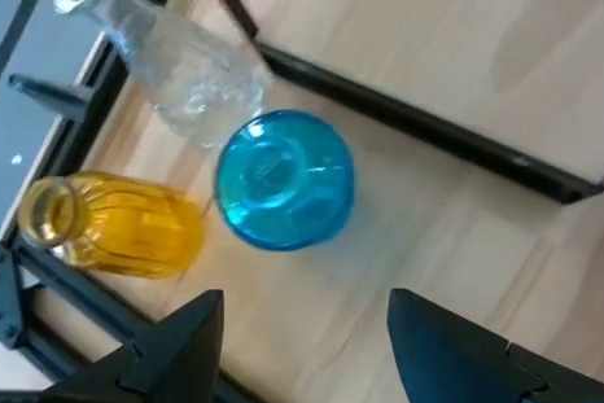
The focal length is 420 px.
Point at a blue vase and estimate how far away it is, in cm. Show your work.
Position in the image: (284, 178)
Opposite edges: (214, 180), (354, 180)
Apparent size = 354 − 214 = 140 px
Physical size ≈ 6.6 cm
Distance from the camera = focal length × physical size ÷ apparent size = 420 × 6.6 ÷ 140 = 19.8 cm
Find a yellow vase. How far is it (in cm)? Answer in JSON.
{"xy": [116, 228], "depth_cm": 22.1}
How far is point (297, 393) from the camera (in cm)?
26.8
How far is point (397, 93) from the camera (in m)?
0.221
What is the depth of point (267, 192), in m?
0.189
